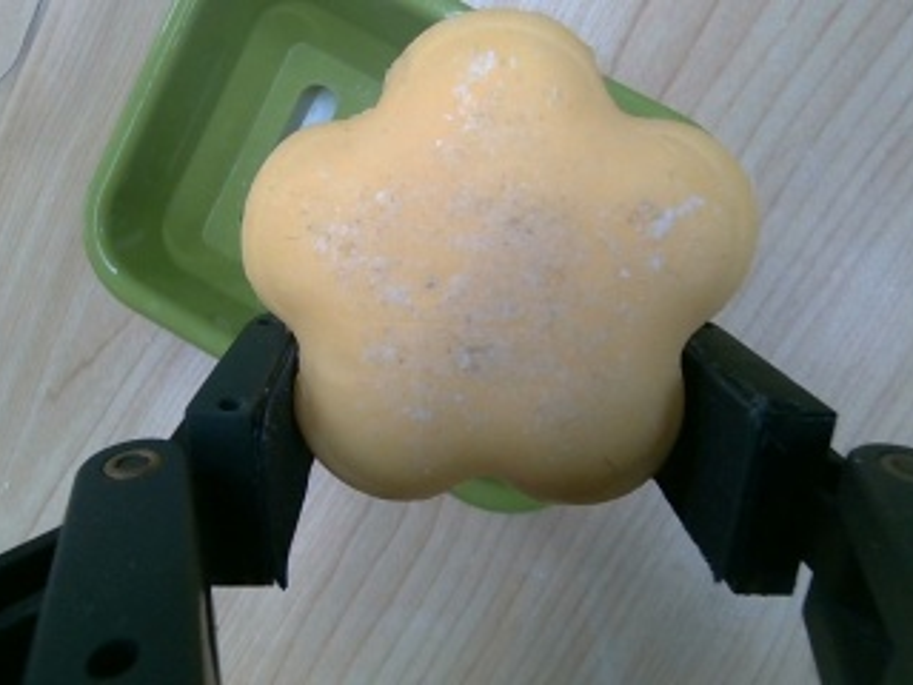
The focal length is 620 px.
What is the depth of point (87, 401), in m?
0.181
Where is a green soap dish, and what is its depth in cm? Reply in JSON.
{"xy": [261, 64], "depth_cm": 14.6}
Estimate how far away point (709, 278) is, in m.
0.071
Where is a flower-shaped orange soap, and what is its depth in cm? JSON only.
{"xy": [500, 232], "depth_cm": 7.0}
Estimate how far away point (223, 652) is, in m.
0.183
